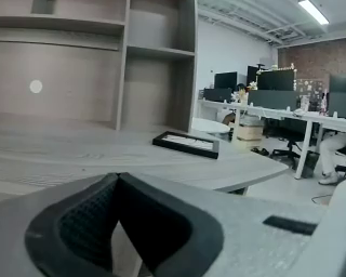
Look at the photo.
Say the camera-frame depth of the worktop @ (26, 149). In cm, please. Approximately 22.7 centimeters.
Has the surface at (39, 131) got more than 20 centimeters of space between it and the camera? Yep.
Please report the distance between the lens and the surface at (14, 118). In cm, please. Approximately 36.3 centimeters.
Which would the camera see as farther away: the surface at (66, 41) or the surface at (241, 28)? The surface at (241, 28).
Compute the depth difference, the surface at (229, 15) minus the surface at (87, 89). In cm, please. Approximately 288.1 centimeters.
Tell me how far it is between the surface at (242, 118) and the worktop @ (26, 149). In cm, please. Approximately 306.6 centimeters.
